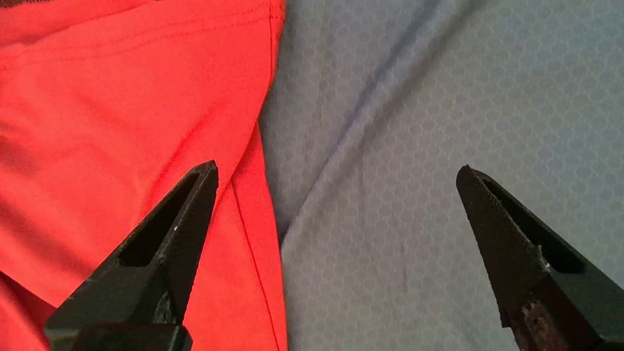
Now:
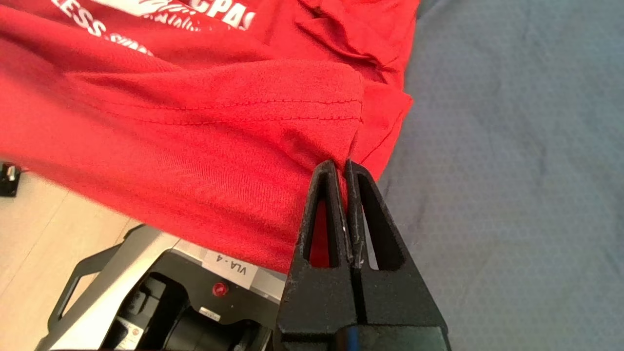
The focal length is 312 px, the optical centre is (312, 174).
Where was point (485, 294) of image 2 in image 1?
out of view
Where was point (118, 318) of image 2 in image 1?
out of view
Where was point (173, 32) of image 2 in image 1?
out of view
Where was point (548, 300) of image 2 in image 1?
out of view
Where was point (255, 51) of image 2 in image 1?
out of view
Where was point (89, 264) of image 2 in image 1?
out of view
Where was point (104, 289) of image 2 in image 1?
out of view
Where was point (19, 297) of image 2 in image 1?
out of view
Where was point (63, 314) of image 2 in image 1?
out of view
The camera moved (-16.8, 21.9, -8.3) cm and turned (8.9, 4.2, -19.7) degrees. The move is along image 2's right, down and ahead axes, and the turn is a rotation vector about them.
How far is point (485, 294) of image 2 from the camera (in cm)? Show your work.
Match in image 1: out of view, so can't triangulate
Depth by eye: about 20.3 cm
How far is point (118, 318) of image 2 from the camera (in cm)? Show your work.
Match in image 1: out of view, so can't triangulate
Depth by eye: about 57.8 cm
